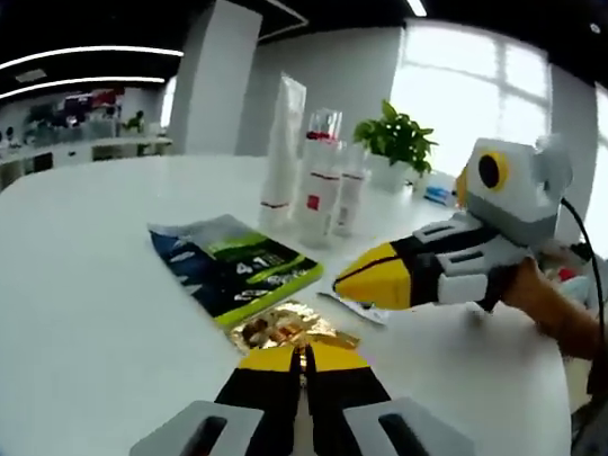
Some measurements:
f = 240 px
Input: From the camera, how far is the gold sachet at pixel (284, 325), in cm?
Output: 15.0 cm.
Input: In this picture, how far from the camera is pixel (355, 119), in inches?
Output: 95.0 in.
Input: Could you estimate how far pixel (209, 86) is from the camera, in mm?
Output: 2144 mm.
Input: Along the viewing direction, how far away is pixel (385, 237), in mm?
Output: 366 mm.
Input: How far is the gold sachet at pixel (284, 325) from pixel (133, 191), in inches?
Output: 14.8 in.
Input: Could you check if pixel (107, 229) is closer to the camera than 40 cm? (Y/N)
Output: Y.
